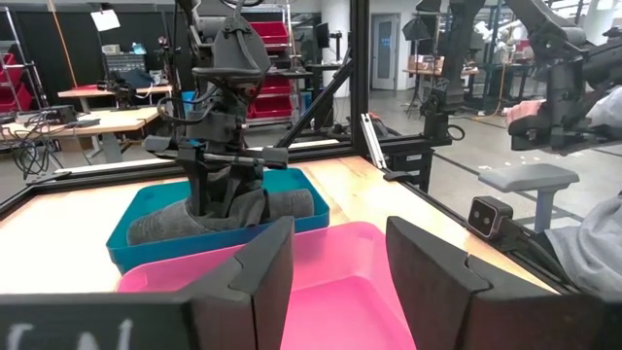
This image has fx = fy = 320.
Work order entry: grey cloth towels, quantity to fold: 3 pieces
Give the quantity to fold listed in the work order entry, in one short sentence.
The quantity to fold is 3 pieces.

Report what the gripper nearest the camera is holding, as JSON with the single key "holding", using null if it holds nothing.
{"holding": null}

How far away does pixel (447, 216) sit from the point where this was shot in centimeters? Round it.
51 centimetres

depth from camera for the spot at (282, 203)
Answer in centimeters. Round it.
44 centimetres

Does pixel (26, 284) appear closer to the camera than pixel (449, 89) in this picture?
yes

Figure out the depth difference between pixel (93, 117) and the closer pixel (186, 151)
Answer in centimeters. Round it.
174 centimetres

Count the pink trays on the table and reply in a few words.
One pink tray

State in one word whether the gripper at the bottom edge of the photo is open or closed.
Open

